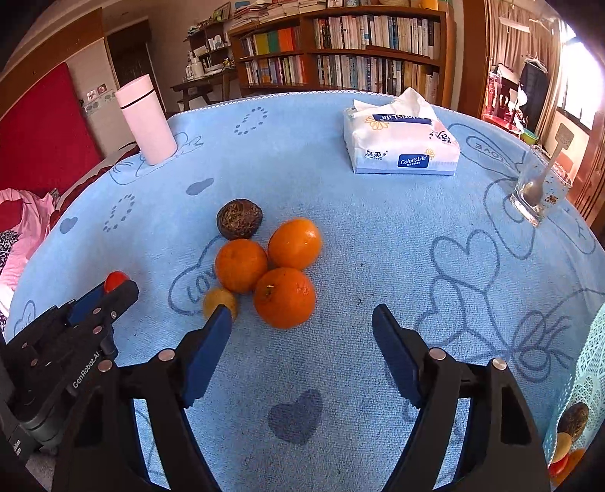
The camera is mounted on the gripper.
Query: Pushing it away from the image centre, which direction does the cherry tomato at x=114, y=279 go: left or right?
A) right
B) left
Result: B
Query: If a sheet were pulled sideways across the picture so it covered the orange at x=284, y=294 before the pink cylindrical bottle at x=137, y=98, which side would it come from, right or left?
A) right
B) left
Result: A
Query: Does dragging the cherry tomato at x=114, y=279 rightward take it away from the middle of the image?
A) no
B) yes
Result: A
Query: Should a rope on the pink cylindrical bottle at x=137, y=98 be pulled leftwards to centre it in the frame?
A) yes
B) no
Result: B
